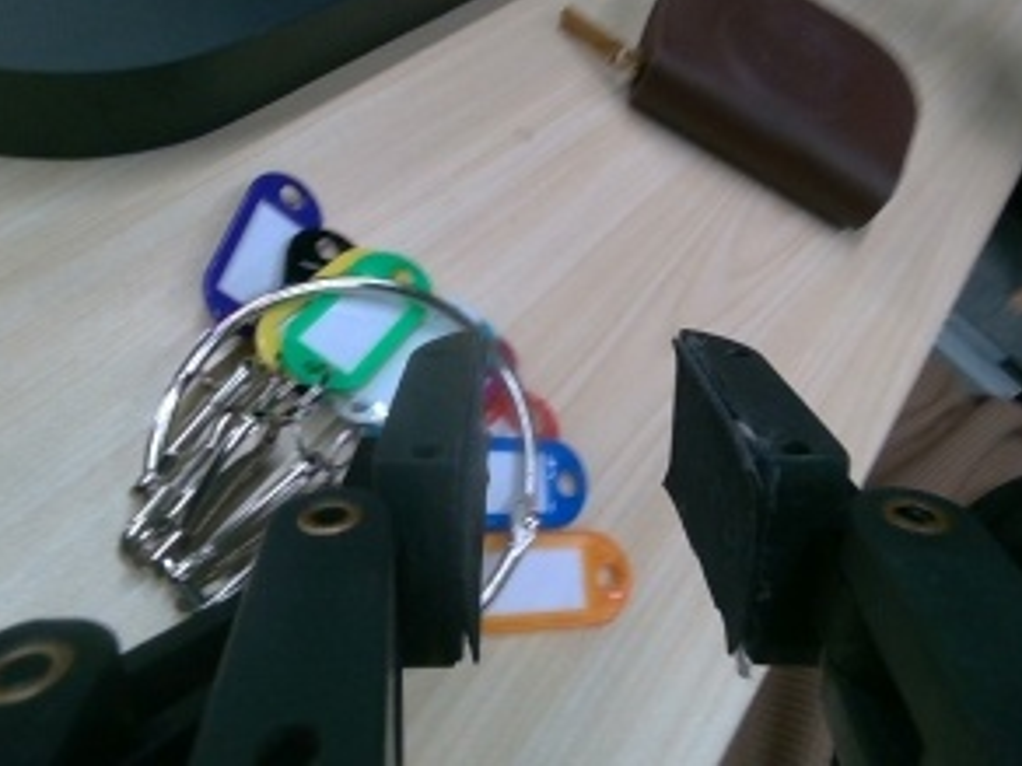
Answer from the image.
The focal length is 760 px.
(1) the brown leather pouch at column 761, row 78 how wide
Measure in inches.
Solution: 4.0 inches.
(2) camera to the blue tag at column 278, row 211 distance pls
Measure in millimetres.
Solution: 193 millimetres.
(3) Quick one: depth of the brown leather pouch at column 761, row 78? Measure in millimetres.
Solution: 261 millimetres.
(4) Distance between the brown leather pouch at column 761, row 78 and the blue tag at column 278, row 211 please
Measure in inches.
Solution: 6.7 inches.
